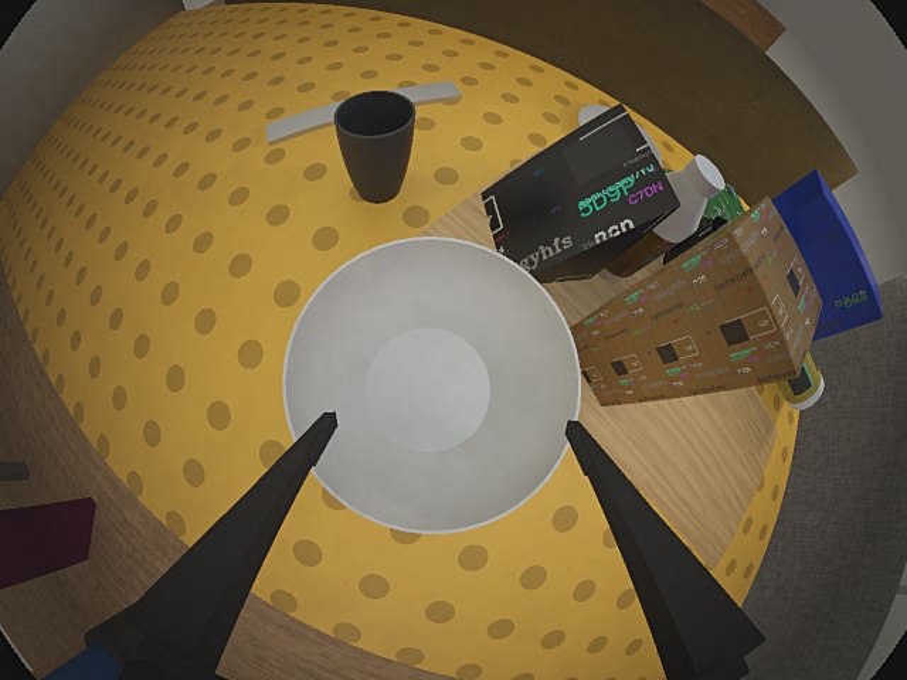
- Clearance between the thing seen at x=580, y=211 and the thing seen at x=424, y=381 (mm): 48
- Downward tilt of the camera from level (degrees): 74
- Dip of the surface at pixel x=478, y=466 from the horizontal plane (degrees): 56
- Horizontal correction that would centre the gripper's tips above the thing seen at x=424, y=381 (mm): 25
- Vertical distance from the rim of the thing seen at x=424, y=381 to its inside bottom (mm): 71
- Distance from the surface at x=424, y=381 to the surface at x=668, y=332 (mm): 170
